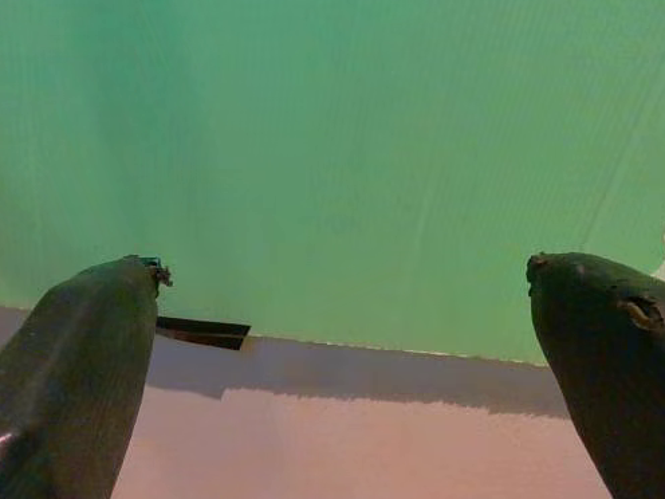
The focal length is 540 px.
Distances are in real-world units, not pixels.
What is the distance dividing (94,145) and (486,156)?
161mm

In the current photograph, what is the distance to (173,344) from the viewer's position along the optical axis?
11.18 inches

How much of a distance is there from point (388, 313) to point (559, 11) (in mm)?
146

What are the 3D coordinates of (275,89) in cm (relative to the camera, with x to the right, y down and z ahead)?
(-2.2, -6.3, 21.0)

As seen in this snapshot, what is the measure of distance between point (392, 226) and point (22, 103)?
160 millimetres

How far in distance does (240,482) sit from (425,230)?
0.204 meters

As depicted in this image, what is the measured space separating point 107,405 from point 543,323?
72mm

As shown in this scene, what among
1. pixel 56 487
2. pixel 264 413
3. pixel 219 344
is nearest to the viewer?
pixel 56 487

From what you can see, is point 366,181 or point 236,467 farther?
point 236,467

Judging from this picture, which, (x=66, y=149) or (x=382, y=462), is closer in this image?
(x=66, y=149)

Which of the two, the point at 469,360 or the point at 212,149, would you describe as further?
the point at 469,360

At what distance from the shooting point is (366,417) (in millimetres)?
316

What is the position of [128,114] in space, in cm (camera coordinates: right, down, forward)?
(-8.2, -5.4, 21.1)

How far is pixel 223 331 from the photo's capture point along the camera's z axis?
26.4 cm

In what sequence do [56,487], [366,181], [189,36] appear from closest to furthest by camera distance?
1. [56,487]
2. [189,36]
3. [366,181]

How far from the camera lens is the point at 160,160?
0.723 feet

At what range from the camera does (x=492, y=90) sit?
8.45 inches

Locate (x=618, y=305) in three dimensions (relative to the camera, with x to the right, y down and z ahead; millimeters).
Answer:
(39, 8, 78)

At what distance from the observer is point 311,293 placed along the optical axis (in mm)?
256

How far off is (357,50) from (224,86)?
0.053 metres

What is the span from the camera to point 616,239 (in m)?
0.249

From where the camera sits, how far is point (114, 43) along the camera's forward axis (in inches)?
7.78

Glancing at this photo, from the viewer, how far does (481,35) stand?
20.4 centimetres
